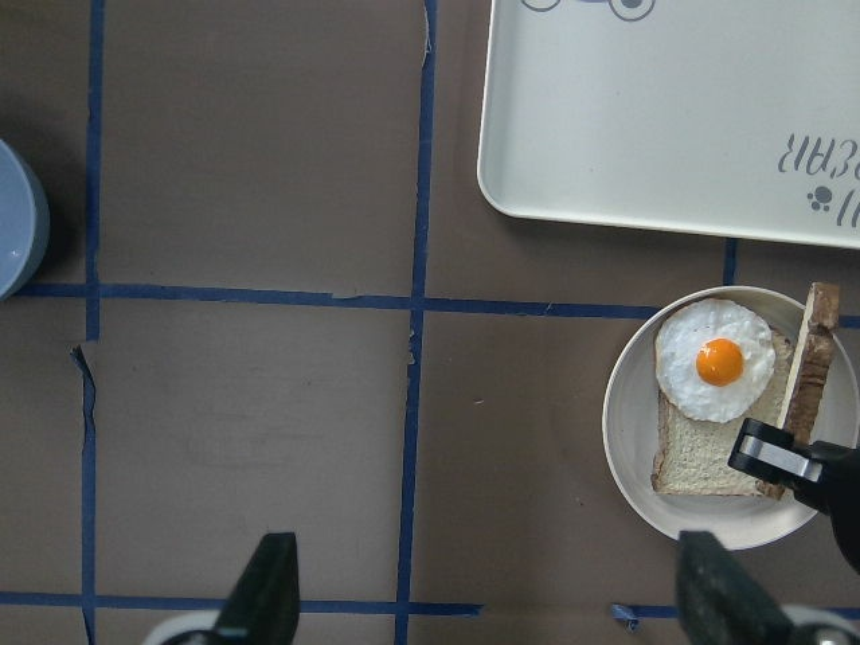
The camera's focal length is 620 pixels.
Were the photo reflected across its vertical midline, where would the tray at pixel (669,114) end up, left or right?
left

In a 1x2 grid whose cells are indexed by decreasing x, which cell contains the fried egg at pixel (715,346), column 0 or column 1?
column 0

